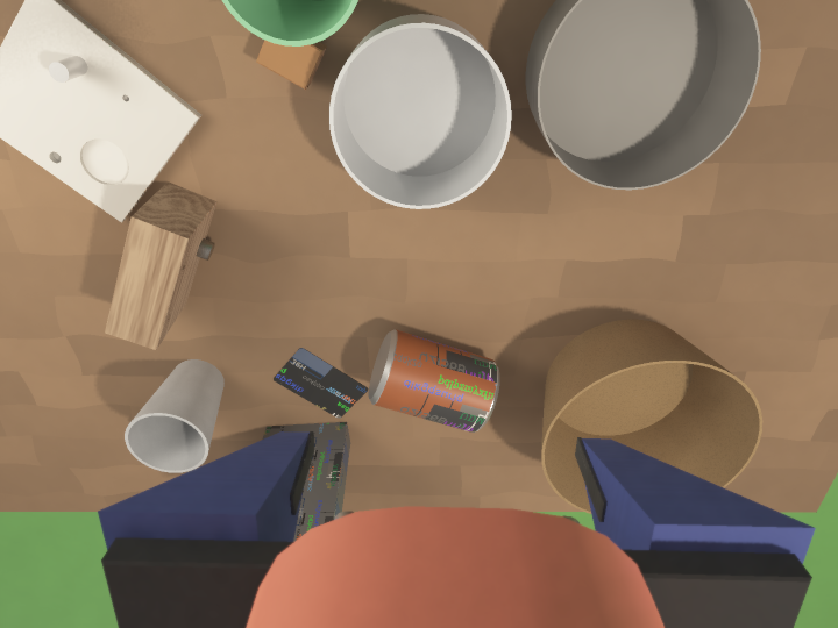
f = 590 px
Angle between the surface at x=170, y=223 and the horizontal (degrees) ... 90°
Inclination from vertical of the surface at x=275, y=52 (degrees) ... 90°
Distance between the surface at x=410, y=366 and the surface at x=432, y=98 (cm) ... 22.8 cm
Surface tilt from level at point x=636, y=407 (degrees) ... 0°
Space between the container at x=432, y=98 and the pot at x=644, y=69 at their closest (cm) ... 1.9 cm
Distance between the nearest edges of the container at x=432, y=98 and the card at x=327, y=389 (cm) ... 20.3 cm
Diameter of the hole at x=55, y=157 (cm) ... 0.9 cm
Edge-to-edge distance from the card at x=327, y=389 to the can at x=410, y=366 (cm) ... 3.1 cm
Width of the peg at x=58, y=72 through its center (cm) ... 1.4 cm
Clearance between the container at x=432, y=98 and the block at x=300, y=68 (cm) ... 1.8 cm
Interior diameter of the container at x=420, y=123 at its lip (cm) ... 12.2 cm
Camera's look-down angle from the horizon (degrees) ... 58°
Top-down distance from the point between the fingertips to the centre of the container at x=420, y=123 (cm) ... 0.3 cm
